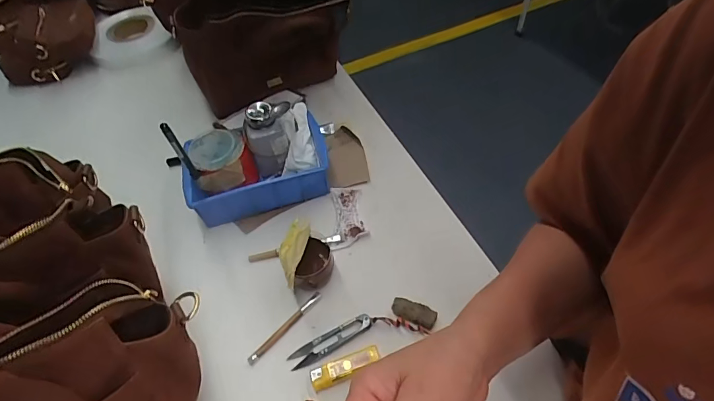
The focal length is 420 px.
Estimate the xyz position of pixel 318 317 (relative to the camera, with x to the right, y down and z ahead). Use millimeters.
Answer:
(-46, 140, 498)

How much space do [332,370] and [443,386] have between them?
0.232 m

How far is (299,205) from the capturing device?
60.4 cm

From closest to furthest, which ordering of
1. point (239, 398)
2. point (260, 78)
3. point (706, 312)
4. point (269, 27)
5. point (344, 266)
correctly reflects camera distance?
point (706, 312) < point (239, 398) < point (344, 266) < point (269, 27) < point (260, 78)

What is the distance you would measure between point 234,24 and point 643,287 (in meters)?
0.575

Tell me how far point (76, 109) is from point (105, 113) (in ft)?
0.196

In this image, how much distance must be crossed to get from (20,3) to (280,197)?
90.5 cm

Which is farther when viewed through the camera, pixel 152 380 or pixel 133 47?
pixel 133 47

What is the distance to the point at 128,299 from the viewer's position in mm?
347

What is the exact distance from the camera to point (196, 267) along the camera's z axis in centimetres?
58.2

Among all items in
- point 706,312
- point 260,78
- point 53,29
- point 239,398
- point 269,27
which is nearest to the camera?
point 706,312

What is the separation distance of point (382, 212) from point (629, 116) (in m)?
0.370

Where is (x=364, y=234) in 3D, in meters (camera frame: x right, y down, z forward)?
(0.010, 0.046, 0.564)

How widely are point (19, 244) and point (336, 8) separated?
1.738 ft

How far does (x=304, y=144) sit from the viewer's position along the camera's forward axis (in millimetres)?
602

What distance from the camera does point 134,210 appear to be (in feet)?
1.353

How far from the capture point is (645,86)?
23.6 centimetres

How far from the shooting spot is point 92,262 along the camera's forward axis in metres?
0.398

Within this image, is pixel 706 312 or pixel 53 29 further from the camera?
pixel 53 29

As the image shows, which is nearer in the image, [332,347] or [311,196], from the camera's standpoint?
[332,347]

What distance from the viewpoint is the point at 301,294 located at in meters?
0.512

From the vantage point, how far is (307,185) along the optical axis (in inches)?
23.21

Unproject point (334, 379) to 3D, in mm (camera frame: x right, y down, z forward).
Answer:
(-24, 195, 451)
